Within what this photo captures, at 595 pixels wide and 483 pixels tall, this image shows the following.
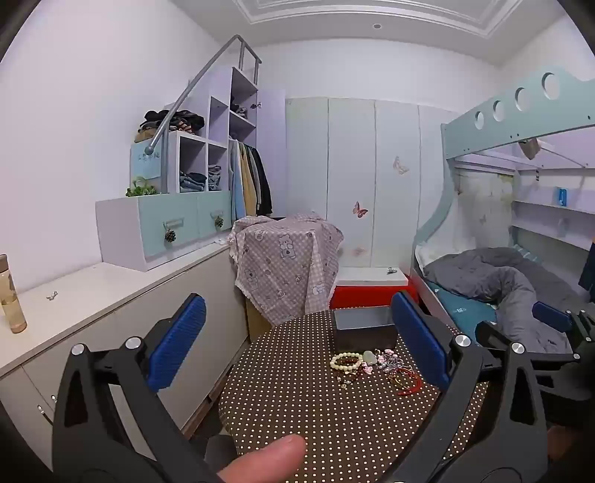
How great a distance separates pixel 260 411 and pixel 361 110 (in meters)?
2.007

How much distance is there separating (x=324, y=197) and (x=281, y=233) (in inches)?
30.27

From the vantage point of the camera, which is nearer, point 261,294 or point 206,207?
point 206,207

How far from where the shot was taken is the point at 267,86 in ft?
5.873

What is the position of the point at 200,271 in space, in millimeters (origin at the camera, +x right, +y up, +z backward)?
(-436, -184, -945)

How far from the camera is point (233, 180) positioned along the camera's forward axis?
140.3 cm

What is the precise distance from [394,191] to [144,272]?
1795 mm

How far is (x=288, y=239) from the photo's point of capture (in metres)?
1.228

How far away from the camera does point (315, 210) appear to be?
6.260ft

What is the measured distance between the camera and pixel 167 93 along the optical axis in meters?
1.122

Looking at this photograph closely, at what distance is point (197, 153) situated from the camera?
1132 mm

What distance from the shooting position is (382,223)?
1.829 m

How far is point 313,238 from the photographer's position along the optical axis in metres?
1.199

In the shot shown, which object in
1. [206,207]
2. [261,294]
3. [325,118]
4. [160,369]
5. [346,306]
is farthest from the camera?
[325,118]

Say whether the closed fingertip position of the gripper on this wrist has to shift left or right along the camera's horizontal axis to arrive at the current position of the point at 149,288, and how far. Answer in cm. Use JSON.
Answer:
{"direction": "left", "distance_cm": 49.9}

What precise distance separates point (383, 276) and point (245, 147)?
4.599ft

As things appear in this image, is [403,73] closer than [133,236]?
No

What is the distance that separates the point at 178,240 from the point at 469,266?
180.3 centimetres

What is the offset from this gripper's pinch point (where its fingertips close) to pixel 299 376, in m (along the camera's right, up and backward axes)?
(0.003, -0.251, -0.251)

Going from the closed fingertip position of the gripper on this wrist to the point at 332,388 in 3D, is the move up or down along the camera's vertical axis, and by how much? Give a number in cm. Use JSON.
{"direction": "down", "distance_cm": 25.6}

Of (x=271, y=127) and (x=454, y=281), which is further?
(x=271, y=127)

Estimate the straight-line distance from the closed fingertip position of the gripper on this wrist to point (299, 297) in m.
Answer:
1.152

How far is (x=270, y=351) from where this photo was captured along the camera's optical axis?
46.0 cm

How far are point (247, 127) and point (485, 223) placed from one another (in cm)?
229.5

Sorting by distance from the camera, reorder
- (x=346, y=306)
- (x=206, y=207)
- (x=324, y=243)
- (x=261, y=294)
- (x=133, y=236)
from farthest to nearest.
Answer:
(x=346, y=306)
(x=324, y=243)
(x=261, y=294)
(x=206, y=207)
(x=133, y=236)

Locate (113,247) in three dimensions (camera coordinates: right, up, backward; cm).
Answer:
(-81.6, -8.0, -77.3)

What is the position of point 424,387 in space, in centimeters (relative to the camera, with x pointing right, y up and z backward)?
(23.5, -29.5, -30.5)
